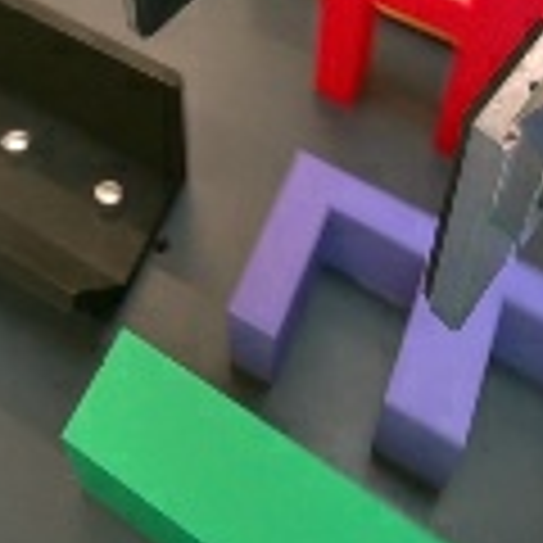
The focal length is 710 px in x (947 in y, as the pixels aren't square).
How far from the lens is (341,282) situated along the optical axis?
1.013ft

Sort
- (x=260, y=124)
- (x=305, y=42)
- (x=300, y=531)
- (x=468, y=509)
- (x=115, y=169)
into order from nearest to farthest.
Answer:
(x=300, y=531) < (x=468, y=509) < (x=115, y=169) < (x=260, y=124) < (x=305, y=42)

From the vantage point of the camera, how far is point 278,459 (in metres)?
0.235

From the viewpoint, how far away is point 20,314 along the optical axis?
29.6cm

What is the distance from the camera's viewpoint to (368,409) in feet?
0.934

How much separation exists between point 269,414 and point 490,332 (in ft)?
0.290

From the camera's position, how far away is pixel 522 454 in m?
0.279

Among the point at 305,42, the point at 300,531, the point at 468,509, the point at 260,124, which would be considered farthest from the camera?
the point at 305,42

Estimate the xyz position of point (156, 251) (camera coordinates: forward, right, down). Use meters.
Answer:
(0.312, -0.051, -0.007)

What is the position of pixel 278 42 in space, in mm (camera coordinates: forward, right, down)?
(369, 3, -90)

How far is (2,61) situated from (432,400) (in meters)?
0.227

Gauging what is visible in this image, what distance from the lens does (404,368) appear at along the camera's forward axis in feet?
0.849

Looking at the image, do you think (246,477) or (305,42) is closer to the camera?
(246,477)

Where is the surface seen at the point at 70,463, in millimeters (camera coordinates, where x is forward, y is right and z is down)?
(269, -77, 55)

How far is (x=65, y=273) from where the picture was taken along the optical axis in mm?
272

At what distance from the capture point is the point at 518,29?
0.283 metres

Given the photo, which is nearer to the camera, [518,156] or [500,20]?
[518,156]

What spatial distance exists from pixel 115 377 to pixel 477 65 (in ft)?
0.589

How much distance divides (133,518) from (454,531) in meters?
0.119

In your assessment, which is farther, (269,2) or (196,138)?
(269,2)

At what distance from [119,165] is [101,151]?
1.1 cm

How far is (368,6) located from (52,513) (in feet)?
0.685

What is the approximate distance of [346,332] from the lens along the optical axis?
299mm
